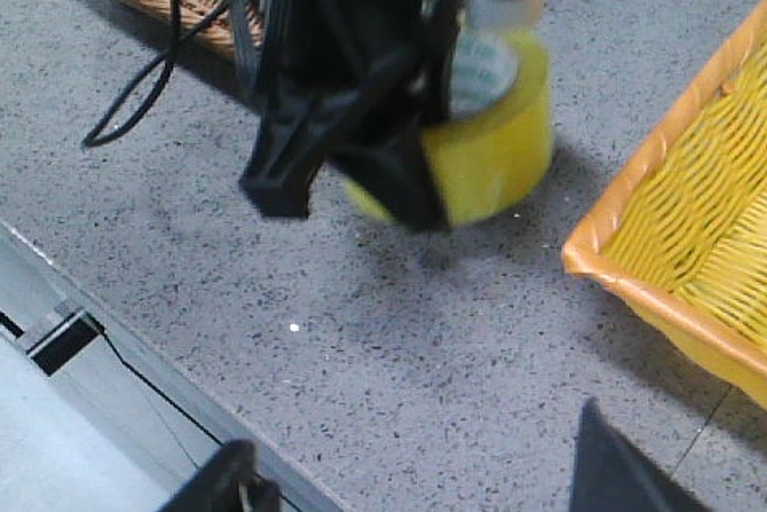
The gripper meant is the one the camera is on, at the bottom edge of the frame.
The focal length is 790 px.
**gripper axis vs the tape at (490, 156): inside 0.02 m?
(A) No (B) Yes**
A

